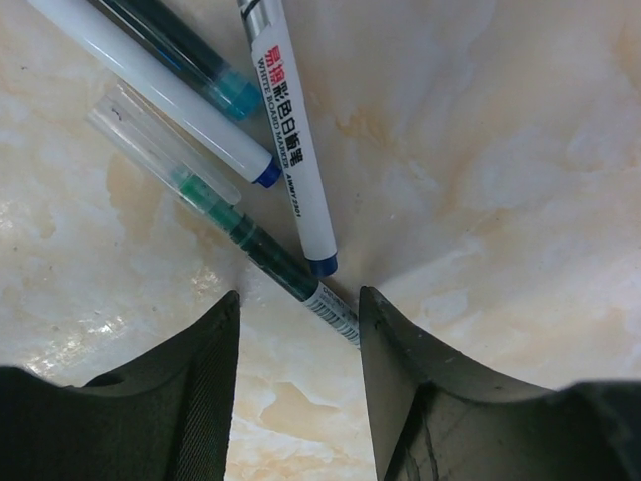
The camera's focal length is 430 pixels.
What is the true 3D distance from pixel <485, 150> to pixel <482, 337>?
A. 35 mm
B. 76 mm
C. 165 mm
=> B. 76 mm
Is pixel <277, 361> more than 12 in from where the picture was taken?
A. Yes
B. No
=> B. No
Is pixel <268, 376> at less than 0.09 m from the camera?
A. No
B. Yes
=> A. No
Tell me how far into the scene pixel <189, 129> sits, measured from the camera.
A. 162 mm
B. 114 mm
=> B. 114 mm
